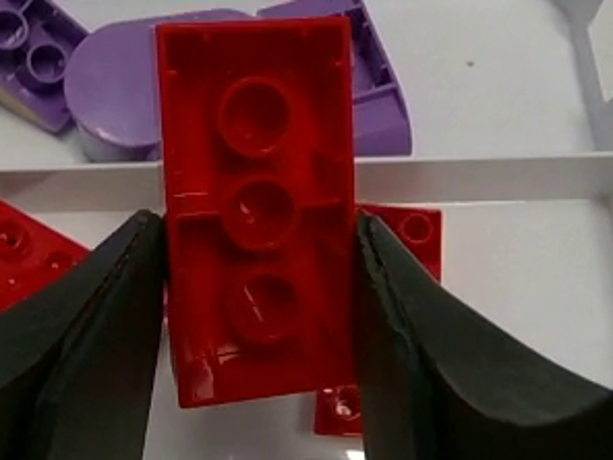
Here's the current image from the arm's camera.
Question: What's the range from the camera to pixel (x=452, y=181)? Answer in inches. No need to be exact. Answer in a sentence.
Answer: Pixel (x=452, y=181) sits 9 in from the camera.

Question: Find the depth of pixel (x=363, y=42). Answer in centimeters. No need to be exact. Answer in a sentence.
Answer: In camera coordinates, pixel (x=363, y=42) has a depth of 25 cm.

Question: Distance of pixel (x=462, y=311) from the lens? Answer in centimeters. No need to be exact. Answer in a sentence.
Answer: Looking through the camera, pixel (x=462, y=311) is about 10 cm away.

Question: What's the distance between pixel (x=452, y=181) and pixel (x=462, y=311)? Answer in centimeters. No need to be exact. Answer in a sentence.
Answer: The segment joining pixel (x=452, y=181) and pixel (x=462, y=311) has a length of 14 cm.

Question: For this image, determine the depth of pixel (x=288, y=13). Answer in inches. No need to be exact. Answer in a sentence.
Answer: The distance between the lens and pixel (x=288, y=13) is 10 in.

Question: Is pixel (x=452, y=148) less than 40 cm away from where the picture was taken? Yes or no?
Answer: Yes

